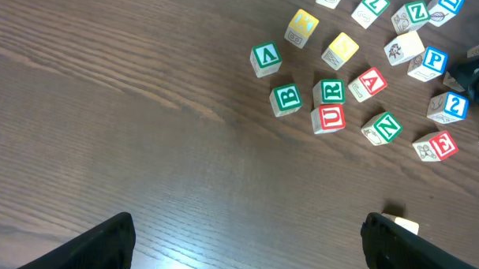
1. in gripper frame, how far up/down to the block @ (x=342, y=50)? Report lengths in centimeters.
The gripper should go 2.9 cm up.
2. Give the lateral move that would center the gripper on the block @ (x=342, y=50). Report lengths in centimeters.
Should be 12.1 cm to the right.
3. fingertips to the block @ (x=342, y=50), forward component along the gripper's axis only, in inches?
10.6 in or so.
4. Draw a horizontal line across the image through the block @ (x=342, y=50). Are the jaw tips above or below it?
The jaw tips appear below the block @ (x=342, y=50) in the image.
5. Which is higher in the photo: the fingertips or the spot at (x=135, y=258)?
The fingertips are higher in the photo.
